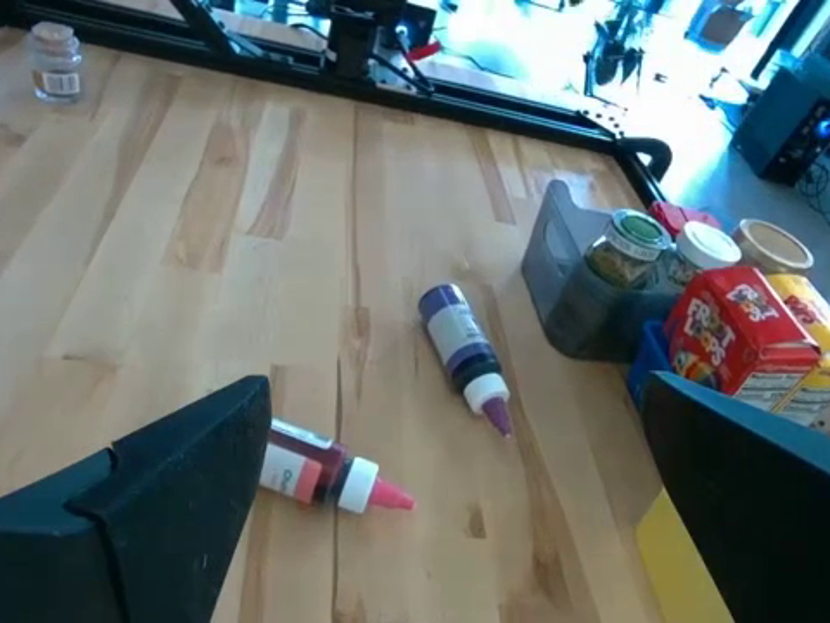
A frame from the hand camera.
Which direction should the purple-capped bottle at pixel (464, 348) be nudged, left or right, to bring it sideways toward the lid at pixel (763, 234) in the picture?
Right.
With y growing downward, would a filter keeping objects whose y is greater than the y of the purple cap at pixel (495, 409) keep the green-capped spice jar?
No.
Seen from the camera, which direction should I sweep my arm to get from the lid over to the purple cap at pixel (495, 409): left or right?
Left.
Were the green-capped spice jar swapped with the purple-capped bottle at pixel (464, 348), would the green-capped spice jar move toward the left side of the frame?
Yes.
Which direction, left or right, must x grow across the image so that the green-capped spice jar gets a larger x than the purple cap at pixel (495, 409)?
Right.
